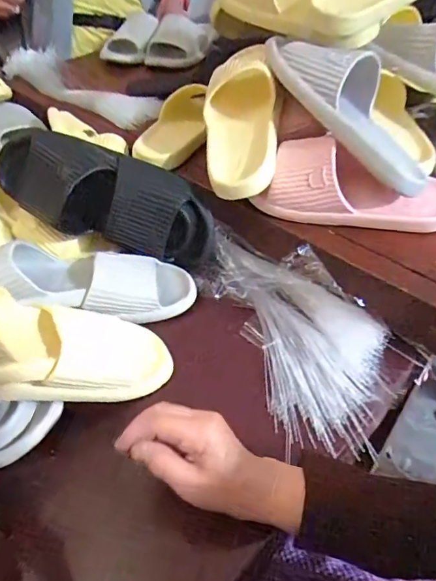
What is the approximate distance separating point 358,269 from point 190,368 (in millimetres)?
219

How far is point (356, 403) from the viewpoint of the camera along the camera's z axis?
452 millimetres

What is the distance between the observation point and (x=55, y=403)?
1.442 feet

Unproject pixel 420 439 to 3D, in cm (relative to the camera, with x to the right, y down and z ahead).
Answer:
(57.0, 42.0, 123.5)

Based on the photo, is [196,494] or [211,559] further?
[211,559]

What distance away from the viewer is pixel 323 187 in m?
0.521

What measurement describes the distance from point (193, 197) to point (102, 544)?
407 millimetres

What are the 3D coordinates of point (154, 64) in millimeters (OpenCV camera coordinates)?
(-138, -489, 985)

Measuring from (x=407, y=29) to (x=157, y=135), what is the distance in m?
0.387

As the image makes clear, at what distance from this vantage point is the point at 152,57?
0.980 m

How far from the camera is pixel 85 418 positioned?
1.474 ft

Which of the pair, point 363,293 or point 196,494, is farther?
point 363,293

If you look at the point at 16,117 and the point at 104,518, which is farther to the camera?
the point at 16,117

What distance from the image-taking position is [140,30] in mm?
1048

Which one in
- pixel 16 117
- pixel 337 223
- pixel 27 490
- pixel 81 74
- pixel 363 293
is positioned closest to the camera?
pixel 27 490

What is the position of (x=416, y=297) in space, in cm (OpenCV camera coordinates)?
(20.7, 0.8, 46.4)

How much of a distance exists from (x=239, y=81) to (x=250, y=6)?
0.124 meters

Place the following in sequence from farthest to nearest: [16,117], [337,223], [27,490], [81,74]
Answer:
[81,74]
[16,117]
[337,223]
[27,490]

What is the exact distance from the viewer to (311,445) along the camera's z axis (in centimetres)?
42.4

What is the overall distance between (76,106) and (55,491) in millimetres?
656

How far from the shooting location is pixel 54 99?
2.775 feet

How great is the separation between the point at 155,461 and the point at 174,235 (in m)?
0.320

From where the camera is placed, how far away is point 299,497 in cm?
35.1
